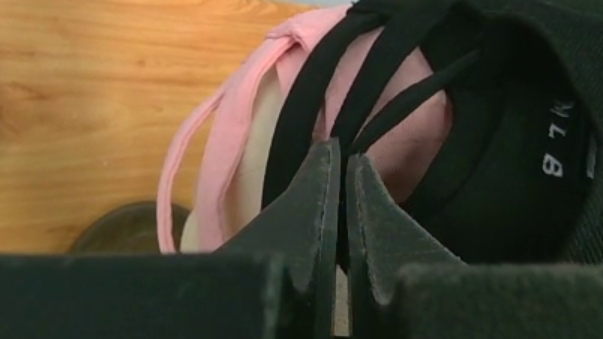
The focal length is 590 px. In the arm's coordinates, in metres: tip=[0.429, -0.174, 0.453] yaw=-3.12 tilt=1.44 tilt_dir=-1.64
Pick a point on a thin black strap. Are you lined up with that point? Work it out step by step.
Thin black strap: at (291, 144)
Where the gripper would land if lowered straight down: (23, 338)
Gap right in the picture ≈ -0.003 m
Gap up in the picture ≈ 0.012 m
Picture right, in the arm's axes = (cos(yaw), sin(yaw)) = (cos(-3.12), sin(-3.12)) = (-1.000, -0.022)
Picture up, in the arm's axes = (-sin(yaw), cos(yaw)) = (0.022, -1.000)
Move = gap right × picture right + gap up × picture up = -0.003 × (-1.000, -0.022) + 0.012 × (0.022, -1.000) = (0.003, -0.012) m
Goal = tip + move = (0.429, -0.174) + (0.003, -0.012) = (0.432, -0.186) m
Distance to move = √(0.003² + (-0.012)²) = 0.012 m
Lined up (within 0.02 m)? 0.012 < 0.02, so yes
